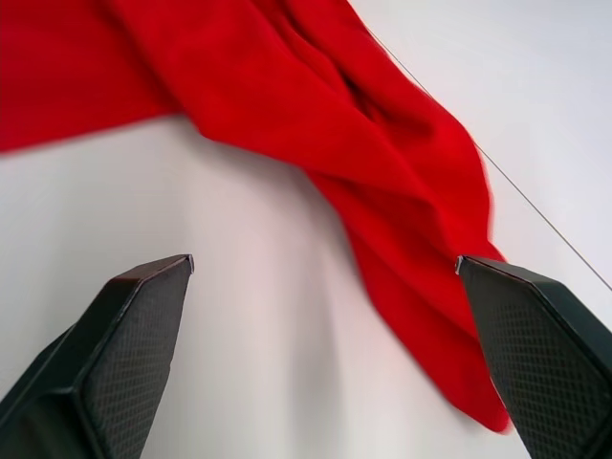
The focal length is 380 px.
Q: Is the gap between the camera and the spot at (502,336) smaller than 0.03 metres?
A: No.
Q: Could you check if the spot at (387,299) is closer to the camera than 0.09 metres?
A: No.
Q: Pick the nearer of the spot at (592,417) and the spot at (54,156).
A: spot at (592,417)
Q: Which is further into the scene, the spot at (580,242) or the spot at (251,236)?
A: spot at (580,242)
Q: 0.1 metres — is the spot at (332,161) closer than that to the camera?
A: No.
